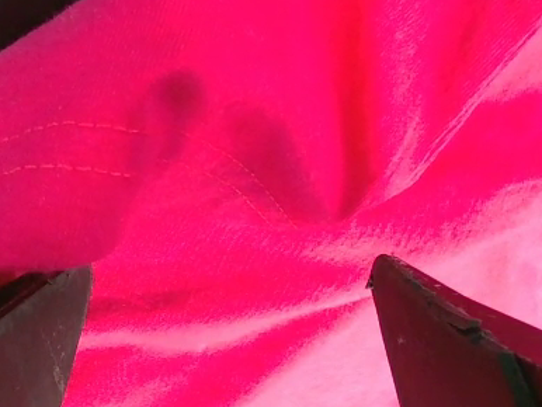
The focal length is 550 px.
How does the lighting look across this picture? It is uneven, with a bright, washed-out area at the lower right and darker shadows in the folds.
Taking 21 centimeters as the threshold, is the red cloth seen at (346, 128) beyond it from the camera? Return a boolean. False
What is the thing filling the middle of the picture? It is a bright pinkish-red piece of fabric with folds and stitched seams.
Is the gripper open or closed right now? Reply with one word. Open
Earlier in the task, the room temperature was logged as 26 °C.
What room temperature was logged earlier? The room temperature was logged as 26 °C.
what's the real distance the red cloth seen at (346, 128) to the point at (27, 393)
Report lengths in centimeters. 8.7 centimeters
